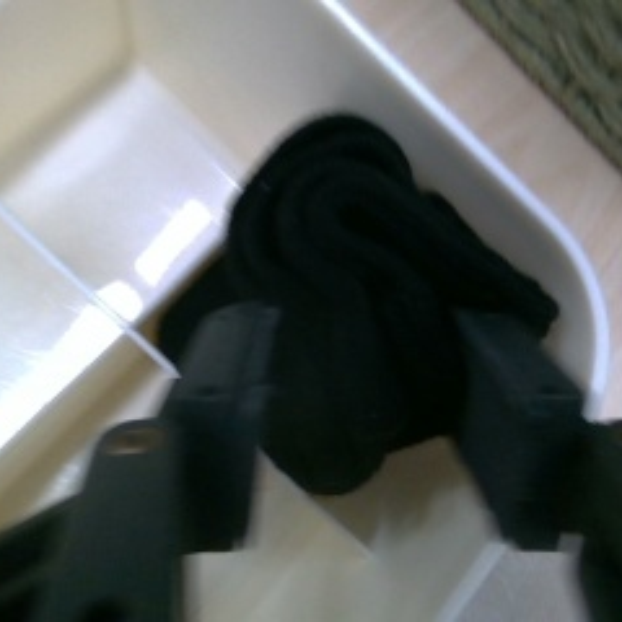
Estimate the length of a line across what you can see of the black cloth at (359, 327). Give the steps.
True span ≈ 5.3 cm
Edges: (236, 203), (455, 423)
Apparent span = sqrt((455 - 236)^2 + (423 - 203)^2) = 310 px
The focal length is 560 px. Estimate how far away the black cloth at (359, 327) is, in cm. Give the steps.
Distance = focal length * true span / apparent span = 560 * 5.3 / 310 = 9.6 cm
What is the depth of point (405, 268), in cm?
9.2
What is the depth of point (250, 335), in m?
0.083
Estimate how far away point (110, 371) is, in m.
0.144
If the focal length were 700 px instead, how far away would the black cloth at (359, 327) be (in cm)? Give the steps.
Distance = focal length * true span / apparent span = 700 * 5.3 / 310 = 12.0 cm
